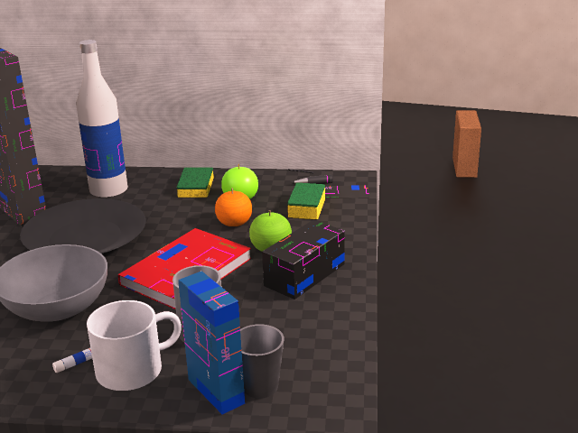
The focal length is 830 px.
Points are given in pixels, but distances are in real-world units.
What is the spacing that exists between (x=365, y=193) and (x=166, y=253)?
1.423 feet

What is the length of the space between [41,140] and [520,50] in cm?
261.5

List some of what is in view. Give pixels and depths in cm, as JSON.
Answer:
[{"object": "box", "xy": [212, 341], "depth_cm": 102.0}, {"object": "book", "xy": [179, 256], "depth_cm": 138.2}]

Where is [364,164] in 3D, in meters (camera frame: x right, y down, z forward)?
(0.177, -0.122, 1.945)

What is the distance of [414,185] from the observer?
10.992 ft

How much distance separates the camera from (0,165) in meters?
1.510

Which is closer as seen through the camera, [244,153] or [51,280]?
[51,280]

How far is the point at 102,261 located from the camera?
1.306 meters

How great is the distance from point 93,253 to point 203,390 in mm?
350

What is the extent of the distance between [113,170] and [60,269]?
0.322m

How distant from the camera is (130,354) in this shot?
3.573 ft

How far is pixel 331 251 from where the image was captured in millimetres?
1342

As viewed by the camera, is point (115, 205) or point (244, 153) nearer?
point (115, 205)

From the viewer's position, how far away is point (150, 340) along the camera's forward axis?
43.50 inches

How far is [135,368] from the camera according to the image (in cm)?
110.2

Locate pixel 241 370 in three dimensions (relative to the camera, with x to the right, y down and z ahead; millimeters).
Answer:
(-61, 197, 1057)

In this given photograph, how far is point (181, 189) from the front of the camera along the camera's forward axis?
5.292 feet

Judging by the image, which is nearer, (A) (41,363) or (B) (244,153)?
(A) (41,363)
